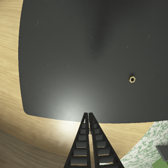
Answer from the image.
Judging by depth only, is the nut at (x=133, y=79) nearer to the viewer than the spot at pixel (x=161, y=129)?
yes
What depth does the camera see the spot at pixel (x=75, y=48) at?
19.7 cm
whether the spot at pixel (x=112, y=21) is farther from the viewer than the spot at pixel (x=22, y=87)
no
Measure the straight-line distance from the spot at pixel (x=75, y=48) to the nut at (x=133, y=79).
13.7 cm
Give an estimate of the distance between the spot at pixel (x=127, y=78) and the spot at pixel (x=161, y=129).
191.0 cm
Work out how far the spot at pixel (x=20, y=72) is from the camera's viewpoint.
21.0 cm
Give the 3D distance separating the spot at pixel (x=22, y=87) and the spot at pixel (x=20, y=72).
3.5 cm
